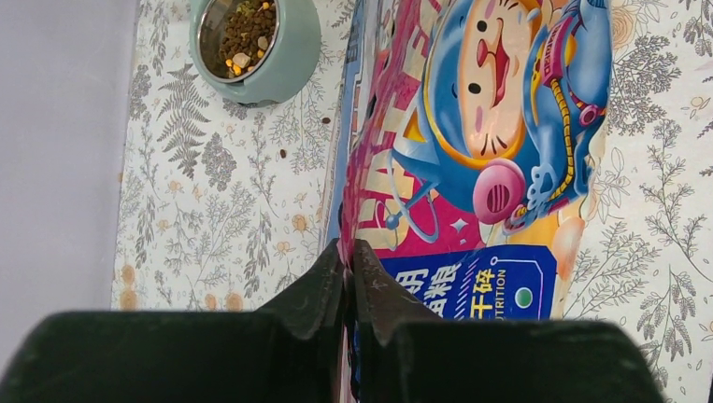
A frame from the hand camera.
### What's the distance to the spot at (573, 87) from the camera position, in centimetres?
Roughly 21.4 centimetres

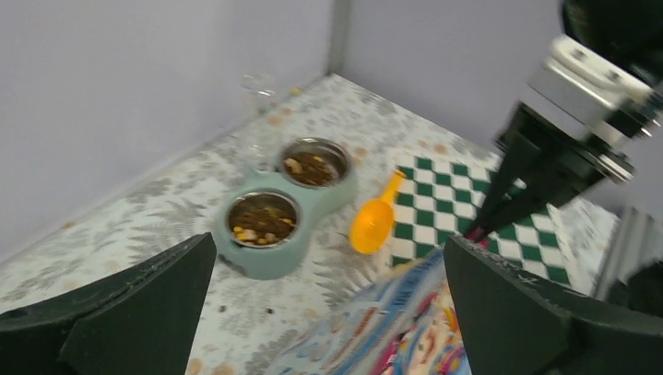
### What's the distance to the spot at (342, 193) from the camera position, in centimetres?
Roughly 69.5 centimetres

